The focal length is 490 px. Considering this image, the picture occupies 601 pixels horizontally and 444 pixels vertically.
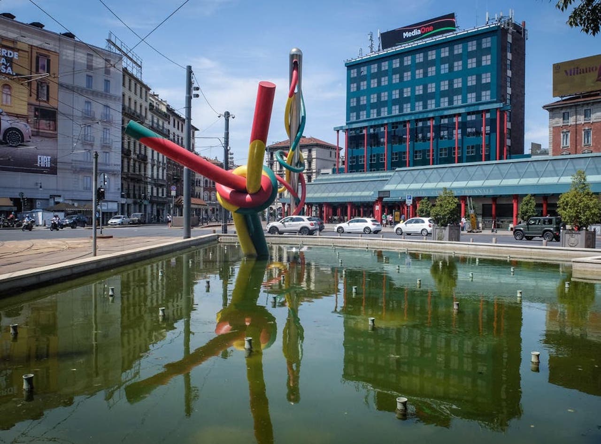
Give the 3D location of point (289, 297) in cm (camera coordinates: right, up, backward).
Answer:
(-25, -180, -1180)

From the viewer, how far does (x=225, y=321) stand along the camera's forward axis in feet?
30.2

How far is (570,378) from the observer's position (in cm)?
624

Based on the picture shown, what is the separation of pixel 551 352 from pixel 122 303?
329 inches

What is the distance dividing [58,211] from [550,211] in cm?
5014

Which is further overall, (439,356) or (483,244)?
(483,244)

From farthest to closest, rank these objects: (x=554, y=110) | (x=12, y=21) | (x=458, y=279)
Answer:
(x=554, y=110)
(x=12, y=21)
(x=458, y=279)

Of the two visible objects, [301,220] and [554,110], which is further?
[554,110]

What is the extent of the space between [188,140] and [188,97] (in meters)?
2.69

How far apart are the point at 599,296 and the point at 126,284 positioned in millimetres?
12345

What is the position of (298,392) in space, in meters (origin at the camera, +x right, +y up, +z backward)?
(-0.02, -1.98, -5.76)

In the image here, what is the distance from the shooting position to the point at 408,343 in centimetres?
781

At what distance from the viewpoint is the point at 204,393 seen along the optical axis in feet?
18.5

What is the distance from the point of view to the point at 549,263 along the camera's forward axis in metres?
20.2

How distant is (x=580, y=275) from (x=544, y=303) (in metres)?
5.60

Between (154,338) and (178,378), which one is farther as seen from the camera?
(154,338)

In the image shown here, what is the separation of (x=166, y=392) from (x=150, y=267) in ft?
40.9

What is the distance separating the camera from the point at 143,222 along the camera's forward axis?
69.2 m

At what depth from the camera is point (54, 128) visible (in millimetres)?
52281

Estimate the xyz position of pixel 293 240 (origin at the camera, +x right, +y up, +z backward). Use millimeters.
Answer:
(-466, -1188, -31656)

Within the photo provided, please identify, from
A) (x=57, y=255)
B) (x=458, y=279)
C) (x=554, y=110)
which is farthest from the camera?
(x=554, y=110)

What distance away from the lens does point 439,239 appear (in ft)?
100

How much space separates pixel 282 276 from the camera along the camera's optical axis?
50.7ft
